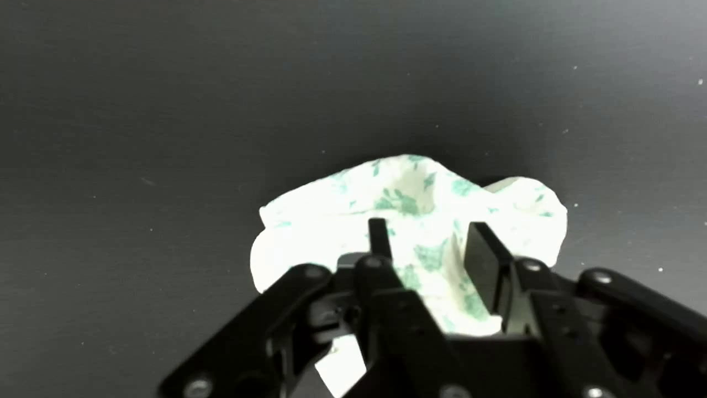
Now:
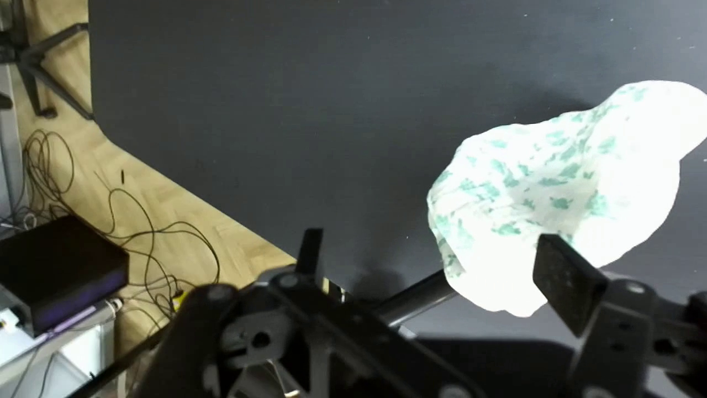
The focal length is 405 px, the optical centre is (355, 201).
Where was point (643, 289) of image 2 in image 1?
on the gripper
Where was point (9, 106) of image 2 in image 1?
out of view
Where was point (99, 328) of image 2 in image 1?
out of view
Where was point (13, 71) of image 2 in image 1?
out of view
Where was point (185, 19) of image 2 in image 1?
out of view
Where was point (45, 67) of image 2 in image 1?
out of view
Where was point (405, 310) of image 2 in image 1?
out of view
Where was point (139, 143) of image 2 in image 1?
out of view
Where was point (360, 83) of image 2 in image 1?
[173, 285]
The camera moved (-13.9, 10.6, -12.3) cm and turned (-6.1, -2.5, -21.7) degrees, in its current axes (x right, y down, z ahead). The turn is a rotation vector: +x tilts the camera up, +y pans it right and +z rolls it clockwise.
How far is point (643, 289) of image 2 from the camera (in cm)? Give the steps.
Match in image 1: it moves with the camera, so can't triangulate
Depth by eye ≈ 11.5 cm
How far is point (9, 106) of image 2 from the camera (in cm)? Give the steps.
Match in image 1: out of view, so can't triangulate
Depth by eye ≈ 207.7 cm
